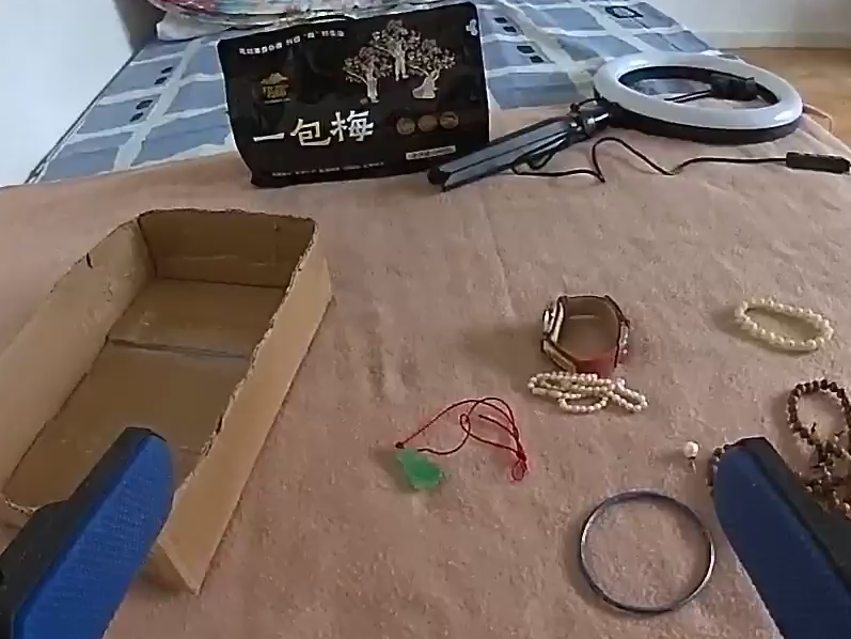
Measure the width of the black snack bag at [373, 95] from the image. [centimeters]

14.5 cm.

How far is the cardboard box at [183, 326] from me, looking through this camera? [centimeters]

44.8 cm.

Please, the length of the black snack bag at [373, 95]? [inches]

9.2 in.

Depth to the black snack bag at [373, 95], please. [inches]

22.8 in.

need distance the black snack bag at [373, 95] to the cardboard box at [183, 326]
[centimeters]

26.5 cm.

